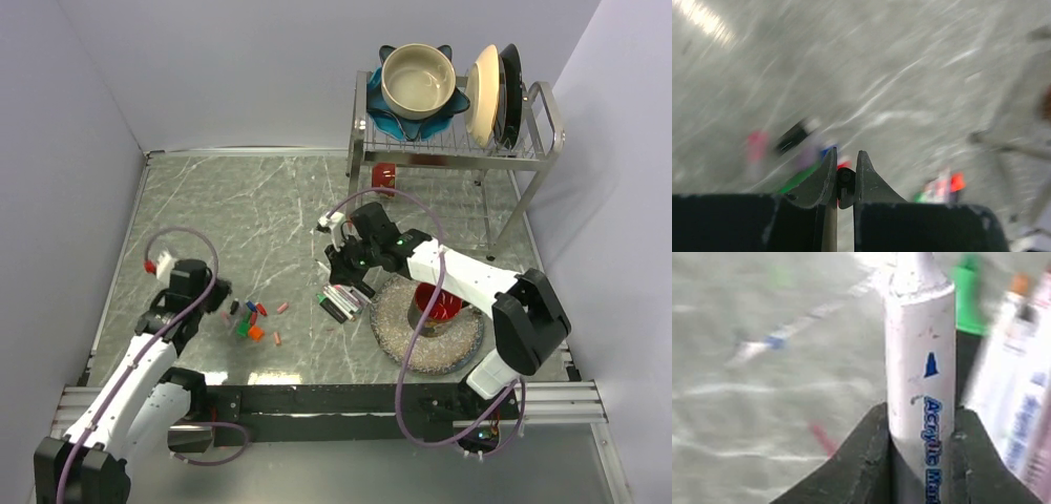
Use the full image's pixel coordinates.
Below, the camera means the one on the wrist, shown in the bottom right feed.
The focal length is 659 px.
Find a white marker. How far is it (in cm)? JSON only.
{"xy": [918, 429], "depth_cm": 12.4}
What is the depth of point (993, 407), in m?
0.24
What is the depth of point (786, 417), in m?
0.27
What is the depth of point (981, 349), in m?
0.24
